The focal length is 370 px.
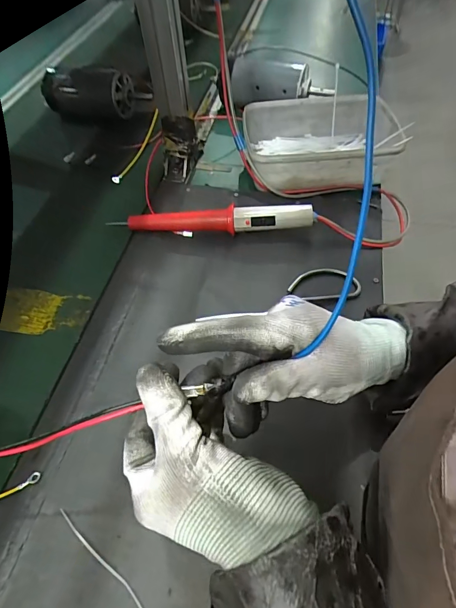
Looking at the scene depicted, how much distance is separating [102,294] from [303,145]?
0.420 metres

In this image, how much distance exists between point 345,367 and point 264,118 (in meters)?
0.506

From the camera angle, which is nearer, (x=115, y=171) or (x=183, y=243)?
(x=183, y=243)

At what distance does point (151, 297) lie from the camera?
0.459 meters

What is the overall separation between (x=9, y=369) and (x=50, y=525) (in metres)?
0.183

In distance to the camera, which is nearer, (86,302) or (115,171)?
(86,302)

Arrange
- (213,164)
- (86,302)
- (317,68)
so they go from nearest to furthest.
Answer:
(86,302) < (213,164) < (317,68)

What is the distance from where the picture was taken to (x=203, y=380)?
243 millimetres

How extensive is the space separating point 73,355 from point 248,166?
349mm

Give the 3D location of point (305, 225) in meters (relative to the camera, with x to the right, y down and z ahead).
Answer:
(0.102, -0.103, 0.485)

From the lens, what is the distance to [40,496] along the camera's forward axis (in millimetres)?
334

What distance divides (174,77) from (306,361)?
1.483ft

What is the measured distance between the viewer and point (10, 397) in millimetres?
400

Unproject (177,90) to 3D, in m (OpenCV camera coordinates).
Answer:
(-0.071, -0.299, 0.513)

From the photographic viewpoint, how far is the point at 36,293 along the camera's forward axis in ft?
1.578

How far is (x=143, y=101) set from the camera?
0.704 meters

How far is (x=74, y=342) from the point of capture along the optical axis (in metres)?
0.426

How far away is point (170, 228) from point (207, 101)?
0.375 m

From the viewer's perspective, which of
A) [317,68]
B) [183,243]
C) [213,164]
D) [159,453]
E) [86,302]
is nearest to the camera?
[159,453]

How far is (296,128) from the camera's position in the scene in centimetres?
62.3

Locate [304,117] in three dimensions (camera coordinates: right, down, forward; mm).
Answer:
(128, -310, 612)

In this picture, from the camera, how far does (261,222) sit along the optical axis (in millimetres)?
487
